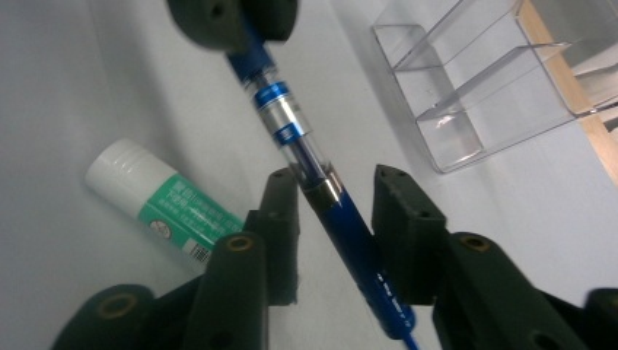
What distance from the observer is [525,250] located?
0.228m

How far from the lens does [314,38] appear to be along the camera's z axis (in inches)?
8.53

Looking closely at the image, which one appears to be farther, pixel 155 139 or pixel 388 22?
pixel 388 22

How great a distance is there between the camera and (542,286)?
223 mm

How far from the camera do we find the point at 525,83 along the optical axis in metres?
0.155

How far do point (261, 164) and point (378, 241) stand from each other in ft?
0.314

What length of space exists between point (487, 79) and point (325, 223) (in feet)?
0.466

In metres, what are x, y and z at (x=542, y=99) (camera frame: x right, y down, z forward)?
(0.113, -0.036, 0.150)

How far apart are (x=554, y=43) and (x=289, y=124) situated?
0.196 meters

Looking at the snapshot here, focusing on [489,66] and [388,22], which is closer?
[489,66]

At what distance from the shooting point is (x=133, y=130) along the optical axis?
153 millimetres

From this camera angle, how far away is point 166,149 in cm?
15.6

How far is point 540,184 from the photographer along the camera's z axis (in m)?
0.258

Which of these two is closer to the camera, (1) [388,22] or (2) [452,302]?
(2) [452,302]

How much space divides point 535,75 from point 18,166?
0.235 m

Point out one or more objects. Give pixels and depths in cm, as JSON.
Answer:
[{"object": "glue stick", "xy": [163, 200], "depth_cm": 12.4}, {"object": "organizer", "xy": [481, 88], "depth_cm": 17.6}]

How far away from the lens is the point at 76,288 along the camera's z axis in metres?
0.125

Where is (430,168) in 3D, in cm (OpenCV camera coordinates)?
(8.5, -0.5, 21.8)
